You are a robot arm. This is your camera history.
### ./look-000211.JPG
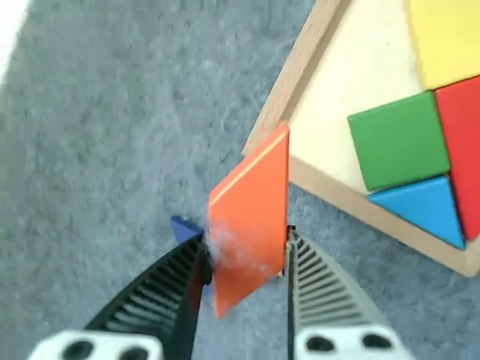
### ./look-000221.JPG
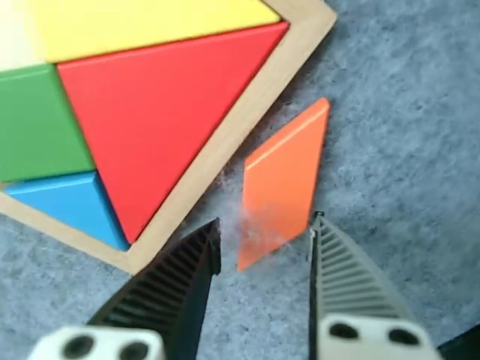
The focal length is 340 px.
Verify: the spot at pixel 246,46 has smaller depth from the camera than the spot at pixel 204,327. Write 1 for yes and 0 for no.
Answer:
1
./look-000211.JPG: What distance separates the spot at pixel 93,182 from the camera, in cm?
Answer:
20.4
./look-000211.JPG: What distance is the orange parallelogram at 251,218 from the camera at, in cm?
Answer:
11.3
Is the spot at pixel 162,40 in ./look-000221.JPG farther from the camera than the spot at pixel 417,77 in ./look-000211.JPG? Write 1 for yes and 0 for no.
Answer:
0
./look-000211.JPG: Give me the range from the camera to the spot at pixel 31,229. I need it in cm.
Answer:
22.7
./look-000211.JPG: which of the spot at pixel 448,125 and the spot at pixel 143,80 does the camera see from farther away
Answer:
spot at pixel 143,80
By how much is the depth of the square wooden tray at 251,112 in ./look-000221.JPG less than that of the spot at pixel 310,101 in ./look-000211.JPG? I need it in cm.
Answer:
5.2
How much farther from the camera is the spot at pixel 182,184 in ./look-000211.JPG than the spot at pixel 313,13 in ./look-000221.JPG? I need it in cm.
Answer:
9.6
